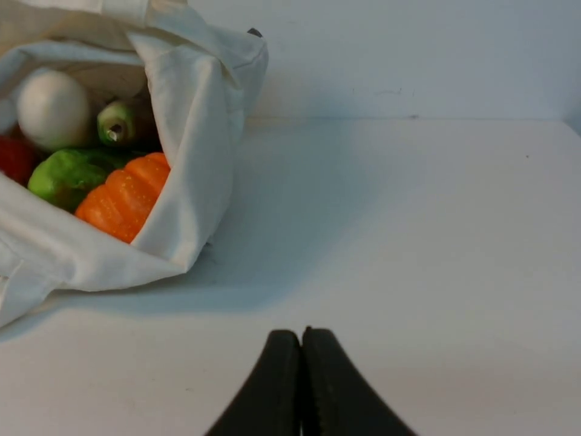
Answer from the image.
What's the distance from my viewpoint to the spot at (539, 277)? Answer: The spot at (539, 277) sits about 0.365 m away.
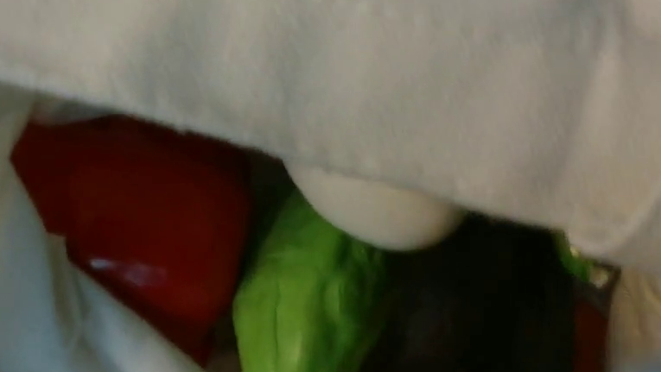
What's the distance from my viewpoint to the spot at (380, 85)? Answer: The spot at (380, 85) sits about 0.113 m away.
